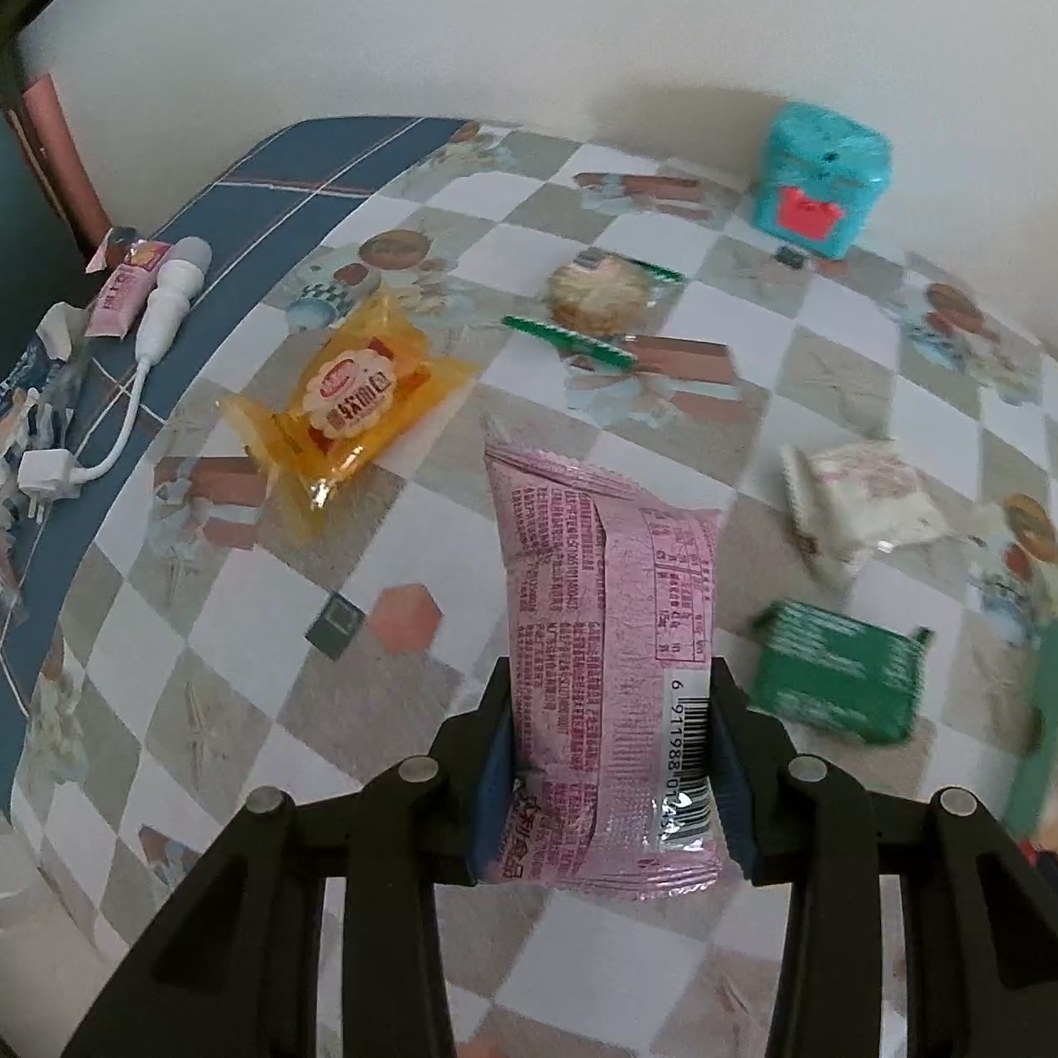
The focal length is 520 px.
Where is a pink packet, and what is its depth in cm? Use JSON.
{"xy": [606, 566], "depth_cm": 9.6}
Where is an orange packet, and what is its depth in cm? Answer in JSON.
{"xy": [370, 379], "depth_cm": 19.1}
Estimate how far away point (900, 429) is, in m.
0.246
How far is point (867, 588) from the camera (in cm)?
21.3
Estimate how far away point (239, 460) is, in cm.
21.7
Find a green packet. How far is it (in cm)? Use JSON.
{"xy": [831, 669], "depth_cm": 17.3}
